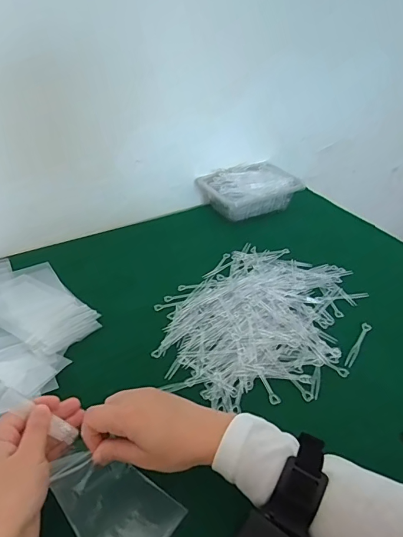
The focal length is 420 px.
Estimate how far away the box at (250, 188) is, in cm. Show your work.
Edges: (208, 202), (300, 179)
Actual size ~ 18.4 cm
Size in pixels = sqrt((300 - 208)**2 + (202 - 179)**2) = 95 px
Distance from the camera = focal length * actual size / size in pixels = 420 * 18.4 / 95 = 81.3 cm
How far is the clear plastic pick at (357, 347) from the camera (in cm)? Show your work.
Edges: (368, 323), (345, 367)
Actual size ~ 6.4 cm
Size in pixels = sqrt((368 - 345)**2 + (367 - 323)**2) = 50 px
Distance from the camera = focal length * actual size / size in pixels = 420 * 6.4 / 50 = 53.8 cm
